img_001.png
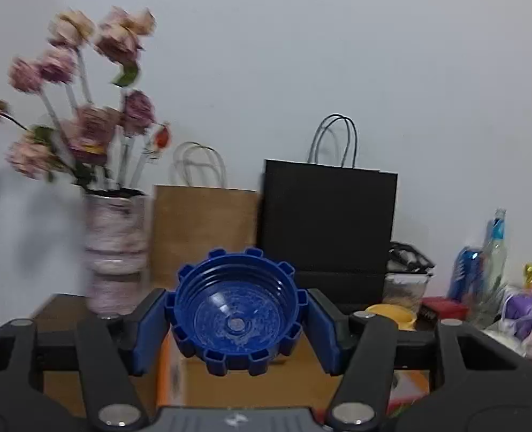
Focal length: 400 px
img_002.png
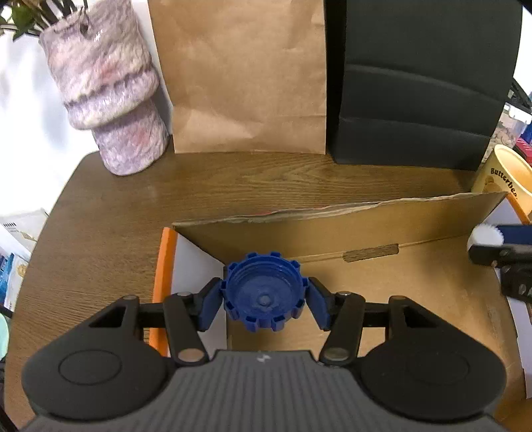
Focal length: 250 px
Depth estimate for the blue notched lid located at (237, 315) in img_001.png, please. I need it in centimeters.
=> Approximately 14.8 cm
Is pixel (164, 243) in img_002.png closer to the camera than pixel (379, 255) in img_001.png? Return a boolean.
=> True
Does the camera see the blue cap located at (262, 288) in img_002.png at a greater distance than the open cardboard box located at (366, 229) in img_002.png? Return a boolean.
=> False
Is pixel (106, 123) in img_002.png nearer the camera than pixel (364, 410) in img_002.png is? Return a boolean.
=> False
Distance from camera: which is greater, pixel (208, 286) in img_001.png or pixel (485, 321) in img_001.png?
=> Pixel (485, 321) in img_001.png
